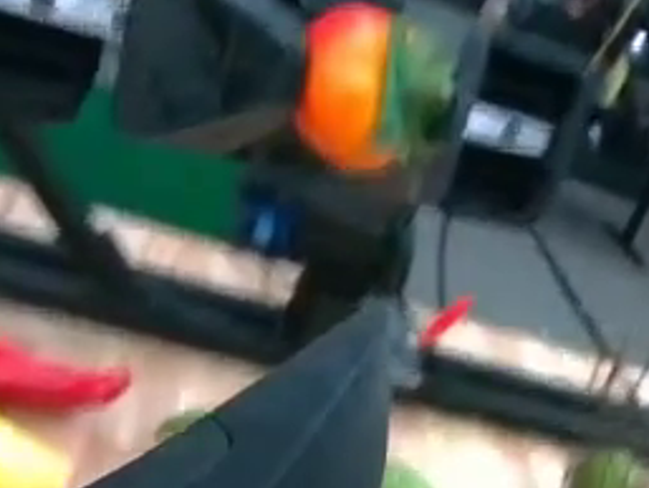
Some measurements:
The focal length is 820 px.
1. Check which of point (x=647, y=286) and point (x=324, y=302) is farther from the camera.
point (x=647, y=286)
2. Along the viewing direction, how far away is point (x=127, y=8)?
0.226 m
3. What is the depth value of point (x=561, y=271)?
3.808 m
